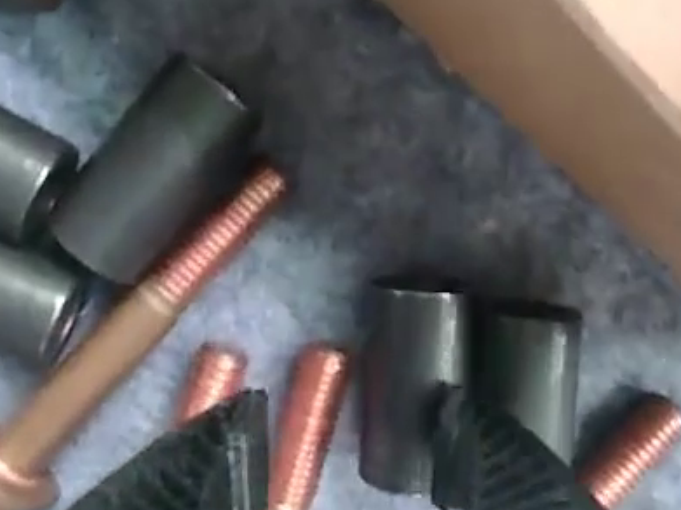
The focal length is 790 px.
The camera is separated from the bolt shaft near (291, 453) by thirteen centimetres.
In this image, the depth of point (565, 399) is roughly thirteen centimetres.
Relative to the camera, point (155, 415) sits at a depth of fourteen centimetres.
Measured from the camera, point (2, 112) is thirteen centimetres away.
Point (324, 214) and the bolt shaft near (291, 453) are four centimetres apart.
